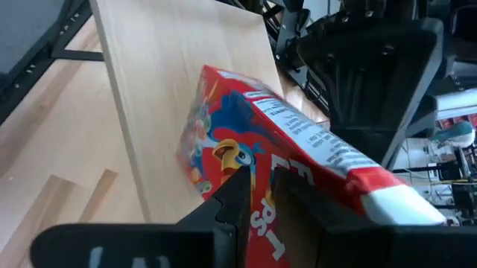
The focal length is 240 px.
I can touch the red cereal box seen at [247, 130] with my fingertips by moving 1 centimetre to the left, 2 centimetres up and 1 centimetre forward.
